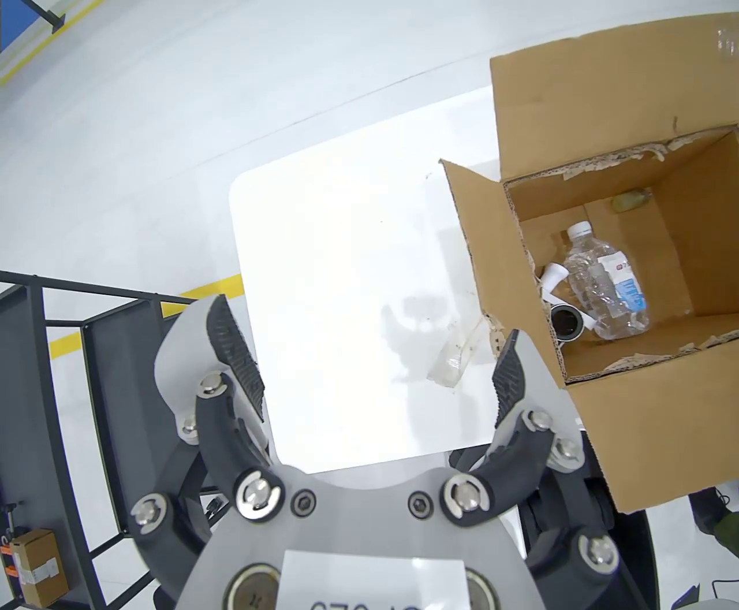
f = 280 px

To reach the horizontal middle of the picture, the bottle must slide left.
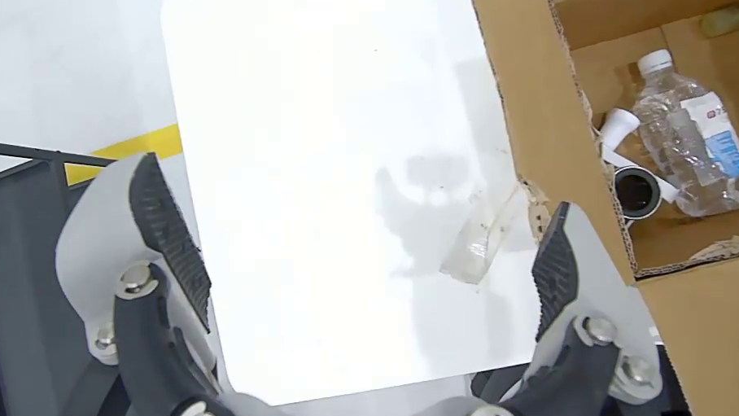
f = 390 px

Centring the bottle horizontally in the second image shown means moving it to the left.
